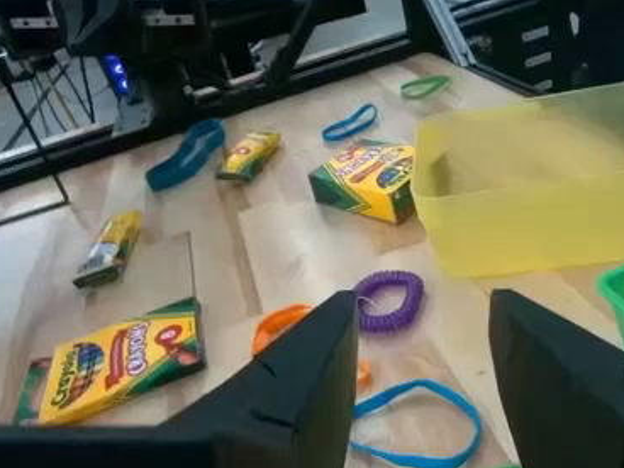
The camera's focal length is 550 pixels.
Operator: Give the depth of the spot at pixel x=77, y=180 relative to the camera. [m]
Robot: 0.703 meters.
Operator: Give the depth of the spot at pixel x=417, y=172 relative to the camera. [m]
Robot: 0.356 meters.
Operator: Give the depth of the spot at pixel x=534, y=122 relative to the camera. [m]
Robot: 0.393 meters.
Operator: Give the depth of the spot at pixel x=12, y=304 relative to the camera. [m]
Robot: 0.487 meters.
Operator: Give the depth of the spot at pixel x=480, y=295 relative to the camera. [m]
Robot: 0.329 meters.
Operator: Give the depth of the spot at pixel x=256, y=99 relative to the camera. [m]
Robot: 0.755 meters.
